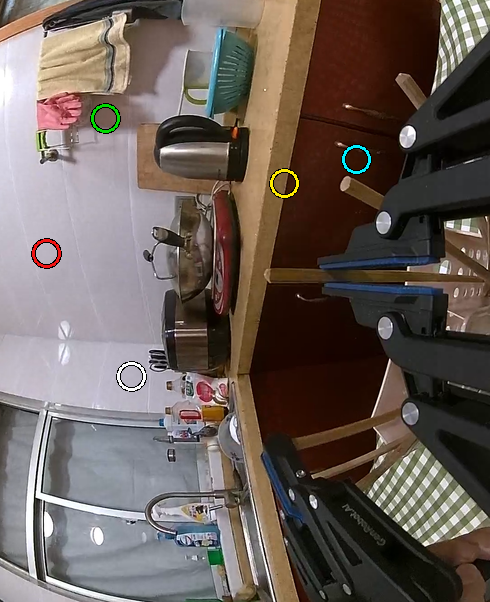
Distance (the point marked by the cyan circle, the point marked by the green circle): 891 mm.
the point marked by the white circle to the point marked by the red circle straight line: 807 mm.
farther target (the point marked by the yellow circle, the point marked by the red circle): The point marked by the red circle.
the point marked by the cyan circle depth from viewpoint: 444 mm.
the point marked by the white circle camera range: 1441 mm.
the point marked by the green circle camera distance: 758 mm.
